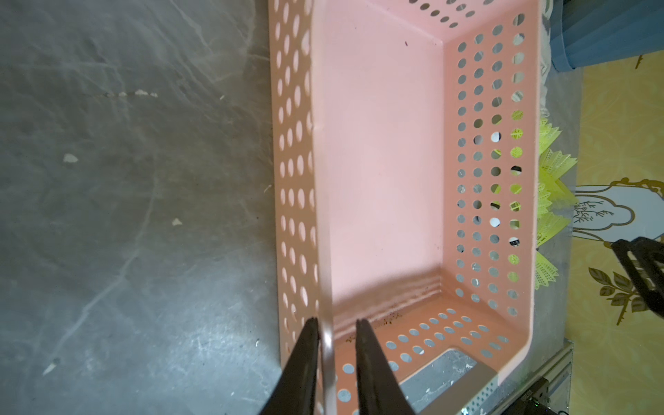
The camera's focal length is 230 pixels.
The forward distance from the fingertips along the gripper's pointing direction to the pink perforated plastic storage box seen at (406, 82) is 18 centimetres.
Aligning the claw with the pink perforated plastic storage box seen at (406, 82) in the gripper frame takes 7 centimetres right and 8 centimetres up.
